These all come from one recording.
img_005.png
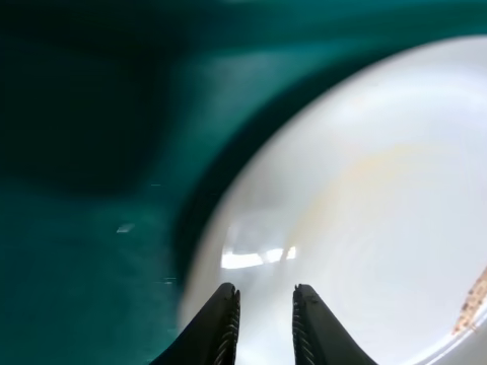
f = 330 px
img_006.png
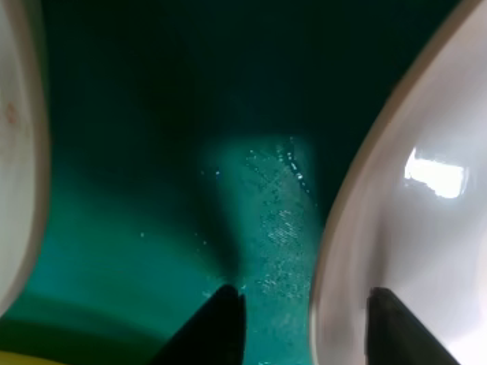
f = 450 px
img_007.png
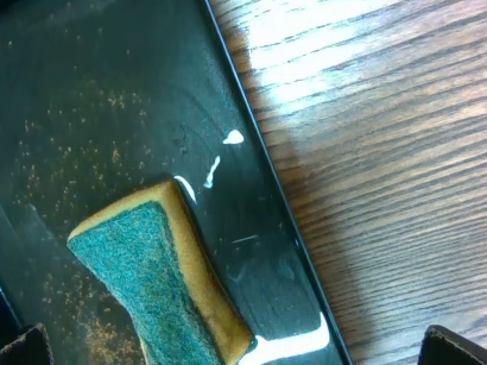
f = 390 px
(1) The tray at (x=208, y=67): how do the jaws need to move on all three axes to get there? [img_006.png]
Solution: 1.5 cm to the left, 5.2 cm up and 0.1 cm forward from the fingertips.
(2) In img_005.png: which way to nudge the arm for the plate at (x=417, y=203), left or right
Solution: Right, no doubt.
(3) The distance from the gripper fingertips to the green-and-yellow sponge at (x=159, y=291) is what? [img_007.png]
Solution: Distance is 8.9 cm.
